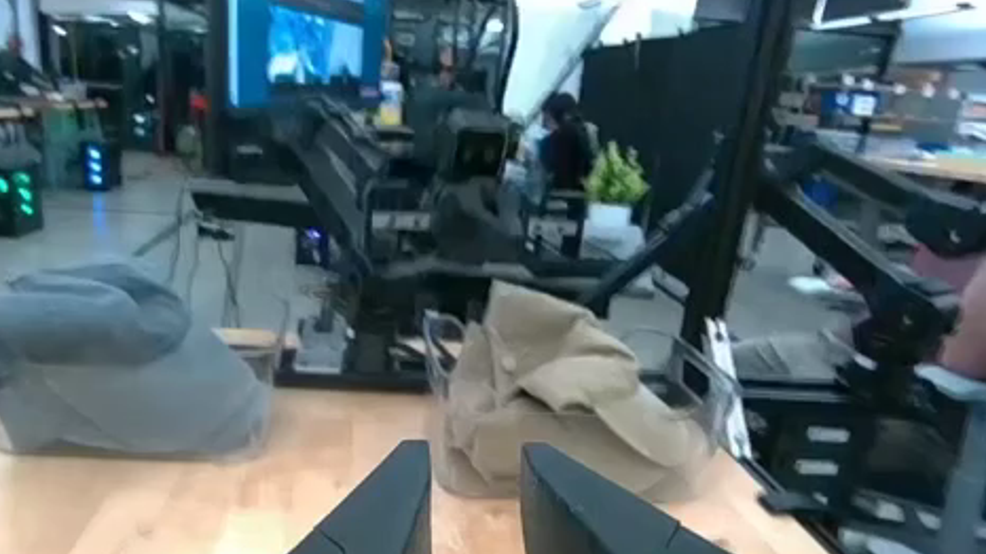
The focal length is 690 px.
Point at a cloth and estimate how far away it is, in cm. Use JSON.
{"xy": [108, 377], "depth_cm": 55.7}
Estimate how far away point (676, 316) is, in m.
0.785
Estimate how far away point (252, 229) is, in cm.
134.7
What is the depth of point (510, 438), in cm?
55.6
